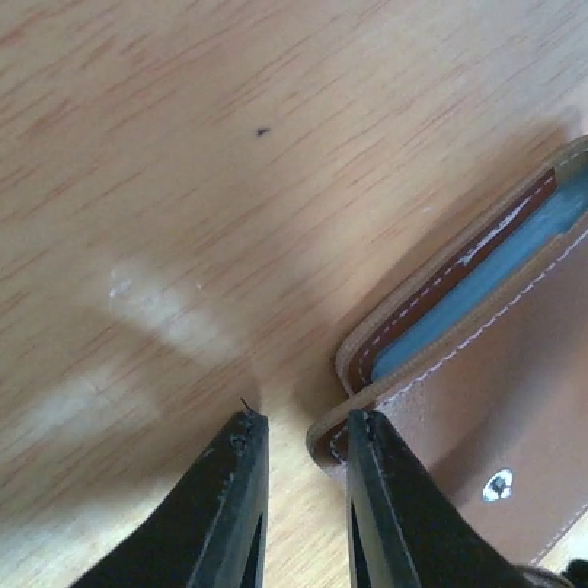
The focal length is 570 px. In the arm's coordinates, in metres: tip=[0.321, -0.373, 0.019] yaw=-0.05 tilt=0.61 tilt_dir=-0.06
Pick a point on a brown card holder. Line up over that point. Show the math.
Brown card holder: at (498, 357)
Going straight down, the gripper lands at: (307, 442)
Gap right in the picture ≈ 0.037 m
Gap up in the picture ≈ 0.008 m
Picture right, in the arm's axes = (cos(yaw), sin(yaw)) = (cos(-0.05), sin(-0.05)) = (0.999, -0.050)
Picture up, in the arm's axes = (-sin(yaw), cos(yaw)) = (0.050, 0.999)
Move = gap right × picture right + gap up × picture up = 0.037 × (0.999, -0.050) + 0.008 × (0.050, 0.999) = (0.037, 0.006) m
Goal = tip + move = (0.321, -0.373) + (0.037, 0.006) = (0.358, -0.367) m
Length of the move = √(0.037² + 0.006²) = 0.037 m
Lined up before moving (within 0.02 m)? 0.037 ≥ 0.02, so no
